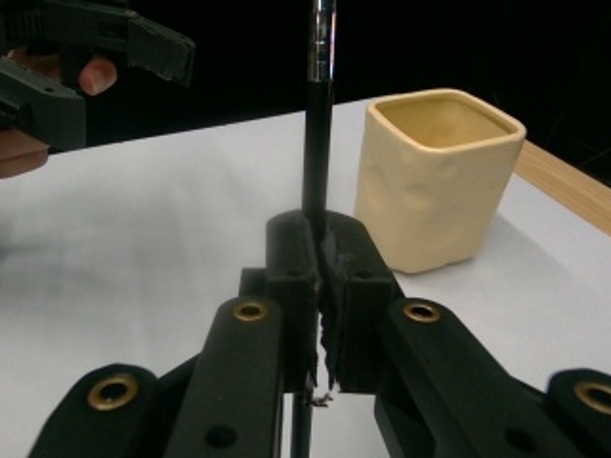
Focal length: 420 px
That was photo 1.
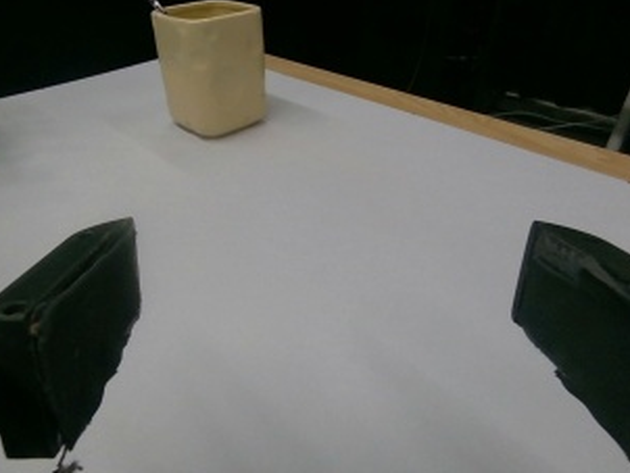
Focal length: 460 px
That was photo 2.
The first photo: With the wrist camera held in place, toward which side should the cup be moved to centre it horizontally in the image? Left.
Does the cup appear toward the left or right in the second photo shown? Left.
